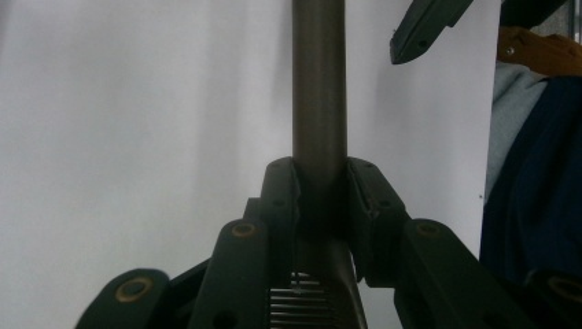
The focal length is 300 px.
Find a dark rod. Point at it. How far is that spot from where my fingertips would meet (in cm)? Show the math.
Where the fingertips would meet: at (316, 184), depth ≈ 11.4 cm
Dark rod: at (320, 129), depth ≈ 8.2 cm
Forward = object depth - fingertip depth = 8.2 - 11.4 = -3.2 cm
Right of the fingertips ≈ -0.2 cm
Down from the fingertips ≈ -1.7 cm
Distance = sqrt(forward^2 + right^2 + down^2) = sqrt((-3.2)^2 + (-0.2)^2 + (-1.7)^2) = 3.6 cm
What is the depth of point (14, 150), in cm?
15.3
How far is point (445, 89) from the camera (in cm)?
18.4
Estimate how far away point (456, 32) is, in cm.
19.0
